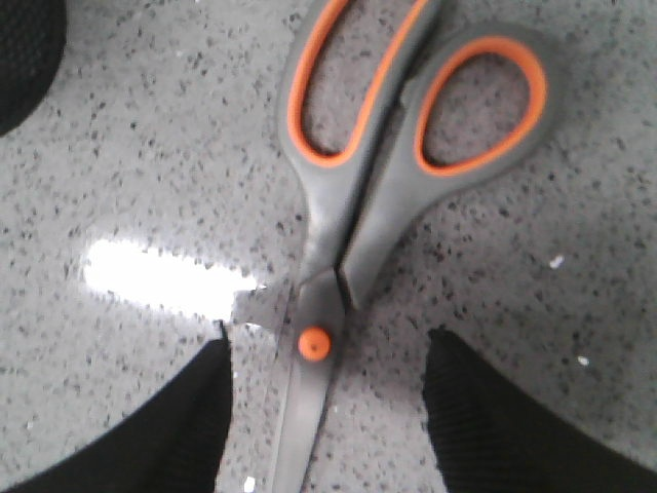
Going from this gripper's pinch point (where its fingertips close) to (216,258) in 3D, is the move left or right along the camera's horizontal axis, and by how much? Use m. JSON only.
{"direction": "left", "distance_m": 0.039}

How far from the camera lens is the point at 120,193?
0.169 meters

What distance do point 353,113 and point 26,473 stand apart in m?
0.169

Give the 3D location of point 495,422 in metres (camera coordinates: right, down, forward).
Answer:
(0.025, 0.028, 0.077)

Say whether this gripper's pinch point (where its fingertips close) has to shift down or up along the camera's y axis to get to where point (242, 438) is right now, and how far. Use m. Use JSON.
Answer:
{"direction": "down", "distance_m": 0.036}

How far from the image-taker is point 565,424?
7.7cm

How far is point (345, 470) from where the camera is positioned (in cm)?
16.8

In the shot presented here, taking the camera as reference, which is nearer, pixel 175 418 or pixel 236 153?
pixel 175 418

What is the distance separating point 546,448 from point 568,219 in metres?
0.104

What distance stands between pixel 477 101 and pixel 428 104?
19mm

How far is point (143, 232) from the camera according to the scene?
16.9cm

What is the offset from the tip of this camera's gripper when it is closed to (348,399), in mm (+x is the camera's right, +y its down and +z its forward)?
(5, 22, 49)

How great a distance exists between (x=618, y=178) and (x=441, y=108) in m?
0.058

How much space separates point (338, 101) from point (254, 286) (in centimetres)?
6.6

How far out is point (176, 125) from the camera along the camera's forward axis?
166 mm

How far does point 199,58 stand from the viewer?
0.164m

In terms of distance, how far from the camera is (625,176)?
0.155 m

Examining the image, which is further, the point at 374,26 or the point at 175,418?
the point at 374,26

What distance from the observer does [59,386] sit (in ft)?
0.573

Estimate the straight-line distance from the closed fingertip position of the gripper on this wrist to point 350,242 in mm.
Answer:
48

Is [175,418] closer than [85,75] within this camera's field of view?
Yes

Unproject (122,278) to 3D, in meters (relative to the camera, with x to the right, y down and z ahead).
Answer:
(-0.071, 0.014, 0.171)

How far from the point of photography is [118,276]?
6.72 inches

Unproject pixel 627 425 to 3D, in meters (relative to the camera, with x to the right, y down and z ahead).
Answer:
(0.093, 0.060, 0.159)

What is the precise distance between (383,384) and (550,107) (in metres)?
0.099
